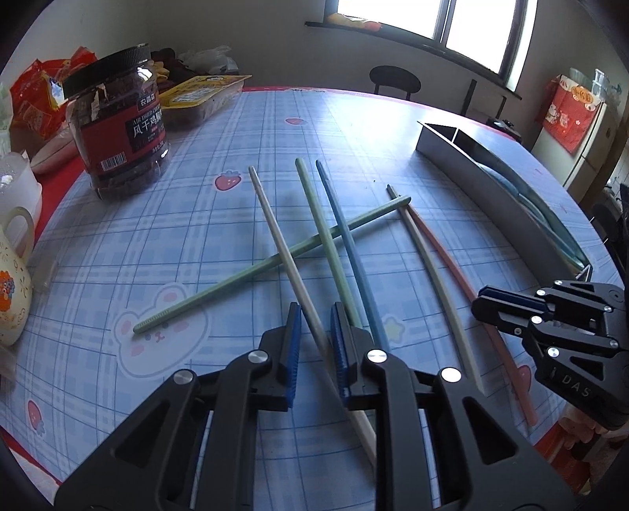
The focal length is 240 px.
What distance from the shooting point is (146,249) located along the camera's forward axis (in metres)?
0.15

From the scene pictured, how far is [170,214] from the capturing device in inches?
6.66

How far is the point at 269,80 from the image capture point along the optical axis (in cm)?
93.6

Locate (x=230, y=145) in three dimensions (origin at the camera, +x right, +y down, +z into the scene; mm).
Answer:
(-94, -120, 242)

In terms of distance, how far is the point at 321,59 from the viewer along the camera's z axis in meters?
0.89

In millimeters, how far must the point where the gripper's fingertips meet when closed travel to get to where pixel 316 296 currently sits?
13

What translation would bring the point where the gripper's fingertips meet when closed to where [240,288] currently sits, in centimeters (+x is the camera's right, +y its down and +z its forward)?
(-4.3, -1.3, 0.7)

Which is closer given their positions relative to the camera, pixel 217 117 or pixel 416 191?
pixel 416 191

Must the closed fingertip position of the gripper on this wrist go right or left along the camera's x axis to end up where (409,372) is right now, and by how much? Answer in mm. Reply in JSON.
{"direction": "right", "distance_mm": 32}

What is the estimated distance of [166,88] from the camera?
1.609ft

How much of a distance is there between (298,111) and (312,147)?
12.8 centimetres

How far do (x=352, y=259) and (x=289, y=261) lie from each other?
3.8 cm

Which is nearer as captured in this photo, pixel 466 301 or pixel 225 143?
pixel 466 301

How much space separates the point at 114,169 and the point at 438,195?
1.032ft

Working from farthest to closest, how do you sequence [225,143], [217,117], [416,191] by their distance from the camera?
[217,117] → [225,143] → [416,191]

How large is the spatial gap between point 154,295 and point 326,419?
12.3cm

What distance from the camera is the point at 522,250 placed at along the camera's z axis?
7.04 inches

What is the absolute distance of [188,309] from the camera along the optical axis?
0.405 feet

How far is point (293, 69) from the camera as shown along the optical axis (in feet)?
2.99

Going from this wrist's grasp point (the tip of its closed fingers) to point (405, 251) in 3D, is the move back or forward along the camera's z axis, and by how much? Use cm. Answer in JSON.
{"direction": "forward", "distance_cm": 3.8}

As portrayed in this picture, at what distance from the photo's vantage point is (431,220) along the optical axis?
196 millimetres

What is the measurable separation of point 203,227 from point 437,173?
25.8 cm

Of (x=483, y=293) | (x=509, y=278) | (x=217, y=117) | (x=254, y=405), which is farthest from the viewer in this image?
(x=217, y=117)

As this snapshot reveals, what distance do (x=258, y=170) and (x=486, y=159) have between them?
0.30 meters

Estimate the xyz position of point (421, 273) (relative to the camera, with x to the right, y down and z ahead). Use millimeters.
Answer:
(75, 15, 158)

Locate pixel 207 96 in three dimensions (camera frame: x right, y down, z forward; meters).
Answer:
(-0.142, -0.208, 0.250)

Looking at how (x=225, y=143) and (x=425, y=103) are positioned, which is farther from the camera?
(x=425, y=103)
